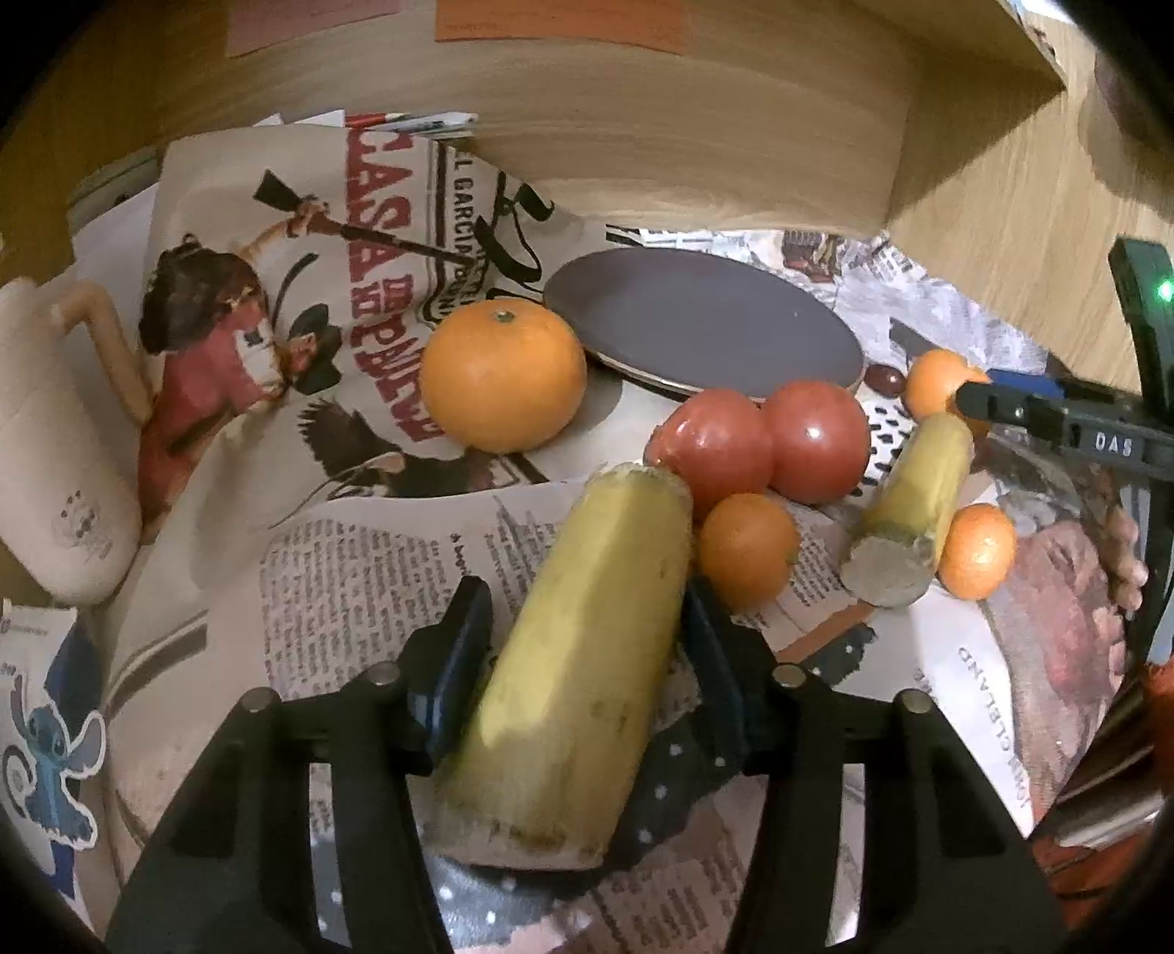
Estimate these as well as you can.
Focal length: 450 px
**A list of the two items meant to run from right to left was accidentally written left to right. Which item heads that mistaken list, the small orange seen at (748, 541) or the big orange seen at (503, 365)?**
the big orange

**Would sliding the small orange seen at (748, 541) a little rightward in the image bring it nearer to the big orange seen at (503, 365)?**
no

